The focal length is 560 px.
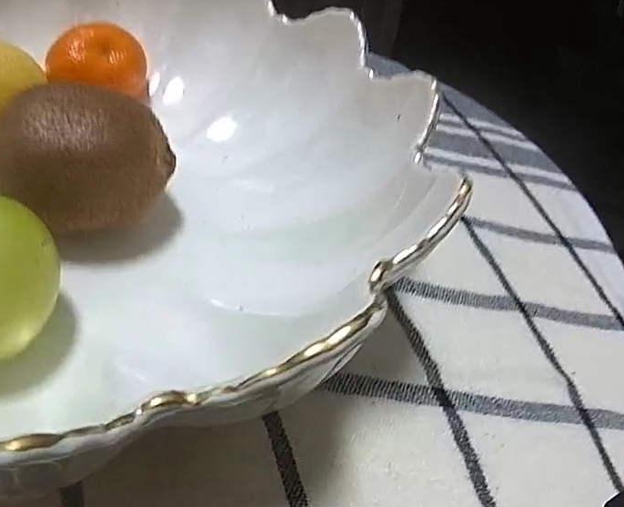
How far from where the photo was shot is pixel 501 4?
611 millimetres

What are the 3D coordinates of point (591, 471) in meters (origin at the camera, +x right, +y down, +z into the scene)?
(0.104, 0.067, 0.171)

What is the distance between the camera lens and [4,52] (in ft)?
0.636

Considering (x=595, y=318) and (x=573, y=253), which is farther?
(x=573, y=253)

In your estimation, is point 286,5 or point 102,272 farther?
point 286,5

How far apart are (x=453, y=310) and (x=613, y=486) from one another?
8.9 cm

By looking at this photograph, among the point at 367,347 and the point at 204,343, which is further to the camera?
the point at 367,347

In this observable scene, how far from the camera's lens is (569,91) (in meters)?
0.562

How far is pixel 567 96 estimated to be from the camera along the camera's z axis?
0.568 metres

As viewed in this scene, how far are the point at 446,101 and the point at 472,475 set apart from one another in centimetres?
27.8

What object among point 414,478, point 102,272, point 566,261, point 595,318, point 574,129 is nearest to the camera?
point 414,478

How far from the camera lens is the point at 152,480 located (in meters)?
0.135

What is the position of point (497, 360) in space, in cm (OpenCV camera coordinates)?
(7.0, 3.5, 19.9)

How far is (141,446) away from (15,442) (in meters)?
0.081

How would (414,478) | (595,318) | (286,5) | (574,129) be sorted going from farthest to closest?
(286,5)
(574,129)
(595,318)
(414,478)

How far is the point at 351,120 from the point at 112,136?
0.092 metres

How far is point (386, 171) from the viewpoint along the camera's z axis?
182 mm

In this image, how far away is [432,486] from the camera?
15.4 cm

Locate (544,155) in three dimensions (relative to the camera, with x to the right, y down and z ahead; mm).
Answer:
(158, -74, 354)

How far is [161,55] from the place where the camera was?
0.266m

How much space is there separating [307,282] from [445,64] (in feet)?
2.177

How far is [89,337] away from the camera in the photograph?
0.514 ft

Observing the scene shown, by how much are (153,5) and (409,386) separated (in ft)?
0.725
